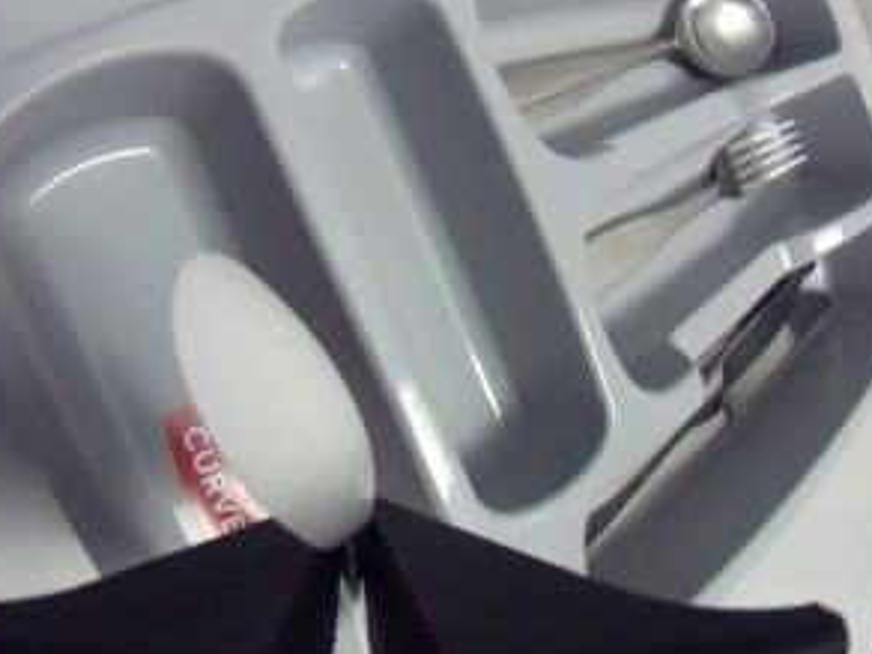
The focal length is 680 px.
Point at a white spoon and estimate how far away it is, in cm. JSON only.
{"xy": [273, 398], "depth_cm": 9.0}
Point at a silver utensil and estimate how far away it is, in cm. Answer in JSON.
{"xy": [724, 37], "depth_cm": 24.6}
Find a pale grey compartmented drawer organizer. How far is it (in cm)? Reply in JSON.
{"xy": [204, 22], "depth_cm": 12.3}
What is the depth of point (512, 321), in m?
0.170
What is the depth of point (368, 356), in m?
0.137
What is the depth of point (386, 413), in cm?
14.1
